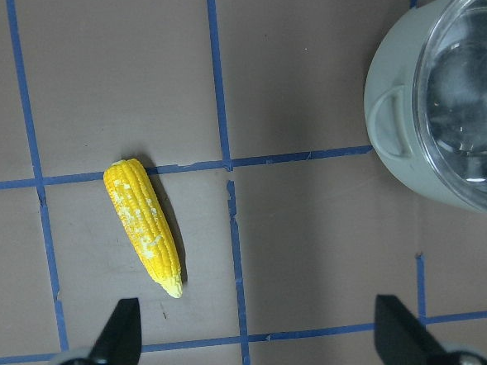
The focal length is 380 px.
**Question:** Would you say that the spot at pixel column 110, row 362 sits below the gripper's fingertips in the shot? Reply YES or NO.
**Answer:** YES.

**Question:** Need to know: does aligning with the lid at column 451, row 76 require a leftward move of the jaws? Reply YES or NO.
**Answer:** NO

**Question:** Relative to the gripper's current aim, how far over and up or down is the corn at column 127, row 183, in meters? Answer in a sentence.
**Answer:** The horizontal and vertical correction to target the corn at column 127, row 183 is 0.127 meters left and 0.007 meters up.

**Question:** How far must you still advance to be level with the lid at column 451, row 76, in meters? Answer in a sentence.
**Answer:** Looking down the gripper's axis, the fingertips are behind the lid at column 451, row 76 by 0.288 meters.

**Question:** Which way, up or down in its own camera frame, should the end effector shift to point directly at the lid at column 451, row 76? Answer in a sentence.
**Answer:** For the jaws to point directly at the lid at column 451, row 76, the camera frame direction is up.

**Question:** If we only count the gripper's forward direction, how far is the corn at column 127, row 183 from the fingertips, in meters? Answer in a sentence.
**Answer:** Ignoring sideways offset, the corn at column 127, row 183 is ahead of the fingertips along the approach axis by 0.285 meters.

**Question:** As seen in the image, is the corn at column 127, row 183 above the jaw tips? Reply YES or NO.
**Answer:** YES.

